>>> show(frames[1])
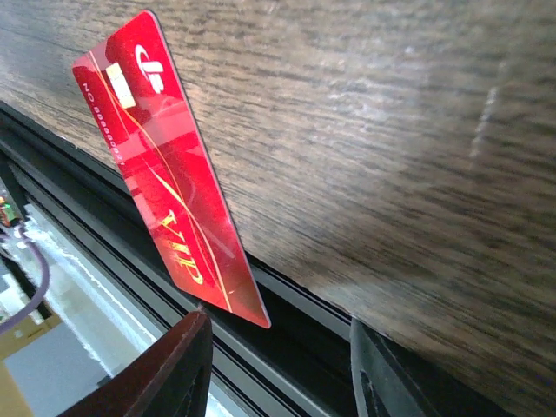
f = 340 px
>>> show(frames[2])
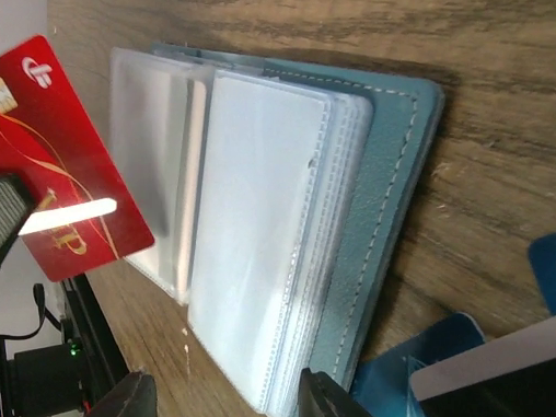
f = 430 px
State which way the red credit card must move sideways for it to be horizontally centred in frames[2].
right
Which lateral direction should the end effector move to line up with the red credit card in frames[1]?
left
